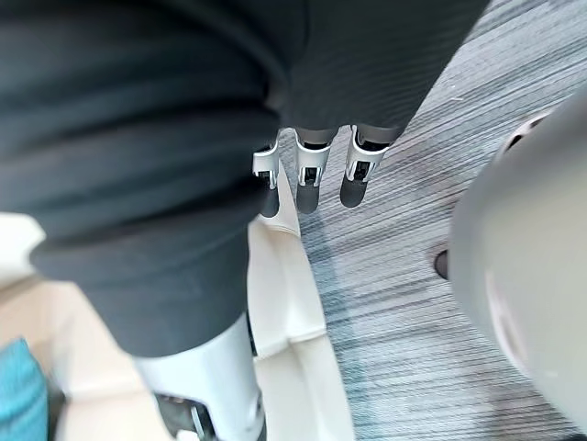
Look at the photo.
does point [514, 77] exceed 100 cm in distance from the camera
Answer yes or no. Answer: no
